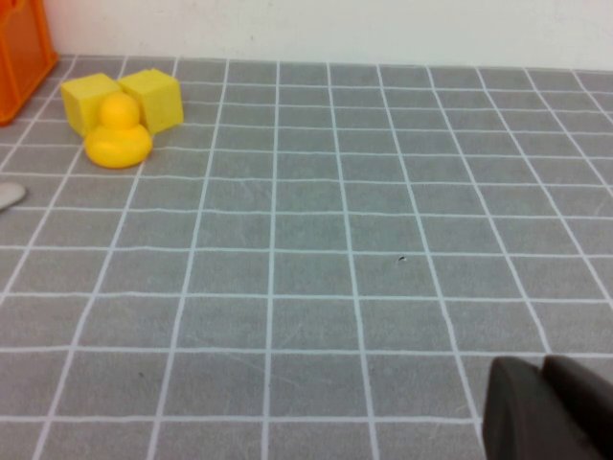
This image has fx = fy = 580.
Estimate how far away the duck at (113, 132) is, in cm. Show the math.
Physical size ≈ 4.8 cm
Endpoints: (101, 103), (127, 167)
Size in pixels = √((127 - 101)² + (167 - 103)²) = 69 px
Distance = focal length × physical size / size in pixels = 580 × 4.8 / 69 = 40.3 cm
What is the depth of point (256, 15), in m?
0.543
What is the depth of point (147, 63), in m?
0.550
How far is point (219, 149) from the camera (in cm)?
44.6
